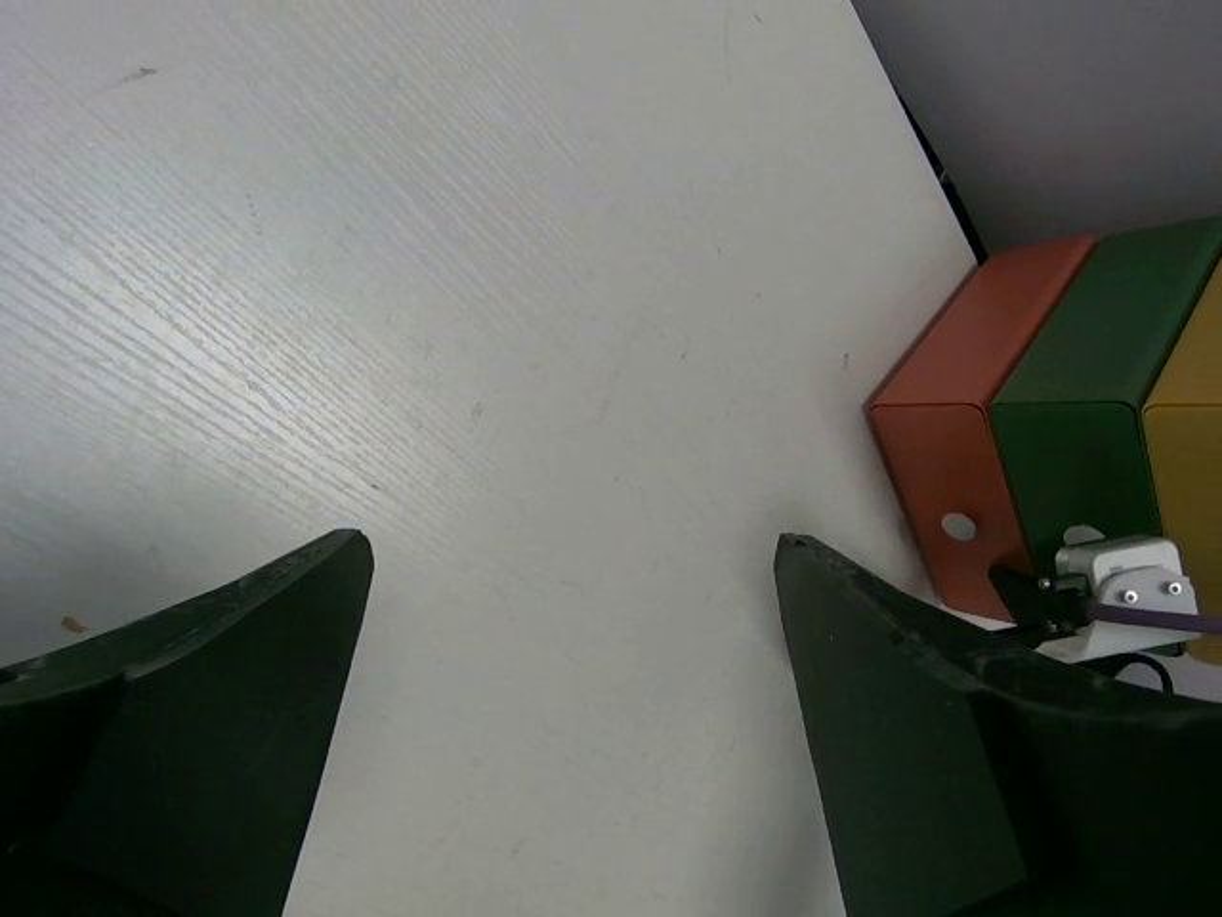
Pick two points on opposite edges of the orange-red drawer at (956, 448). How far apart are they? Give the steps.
Actual span: about 23.1 cm
Endpoints: (931, 576), (993, 259)
Span in the image = sqrt((993 - 931)^2 + (576 - 259)^2) = 323 px
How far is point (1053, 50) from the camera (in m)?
0.438
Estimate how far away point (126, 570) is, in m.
0.230
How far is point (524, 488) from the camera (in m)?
0.318
